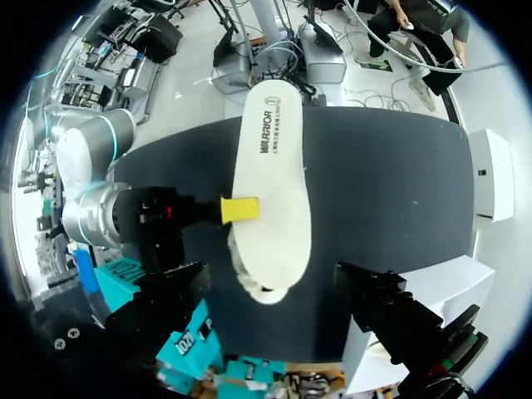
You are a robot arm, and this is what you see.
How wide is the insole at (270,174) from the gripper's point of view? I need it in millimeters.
75 millimeters

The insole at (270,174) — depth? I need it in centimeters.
17.9 centimeters

